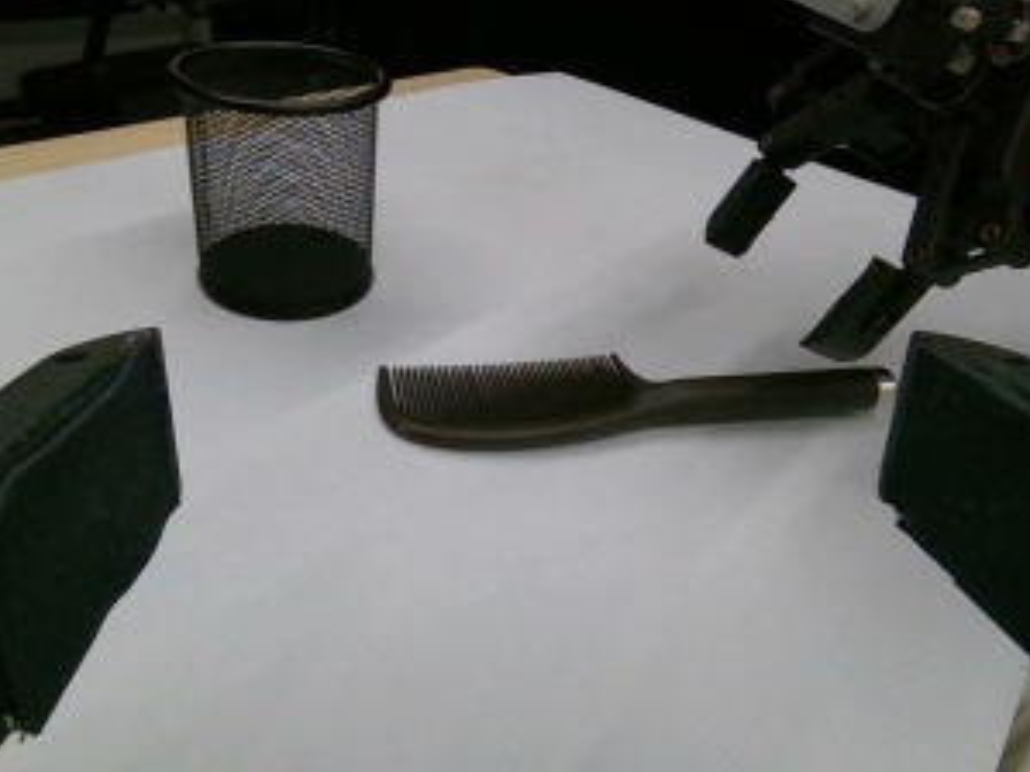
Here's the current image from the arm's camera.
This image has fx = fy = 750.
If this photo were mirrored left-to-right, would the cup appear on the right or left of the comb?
right
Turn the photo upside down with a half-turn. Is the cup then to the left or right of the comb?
right
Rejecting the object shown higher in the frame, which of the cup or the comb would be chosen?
the comb
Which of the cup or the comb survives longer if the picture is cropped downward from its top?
the comb
